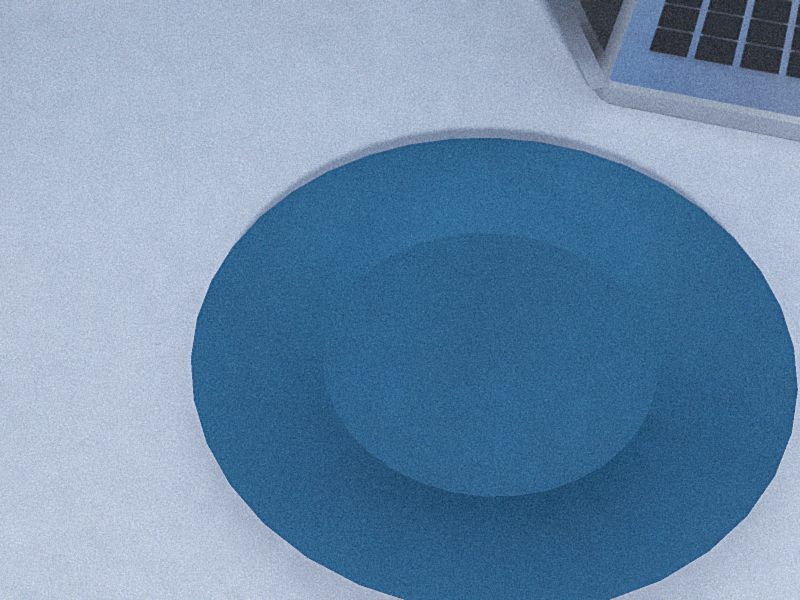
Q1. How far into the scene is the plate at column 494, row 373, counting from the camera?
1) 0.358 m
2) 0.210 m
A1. 1

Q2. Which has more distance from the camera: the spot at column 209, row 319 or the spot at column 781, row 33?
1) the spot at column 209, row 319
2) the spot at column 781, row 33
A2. 2

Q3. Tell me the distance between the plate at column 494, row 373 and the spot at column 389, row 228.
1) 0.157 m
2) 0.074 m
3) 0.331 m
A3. 2

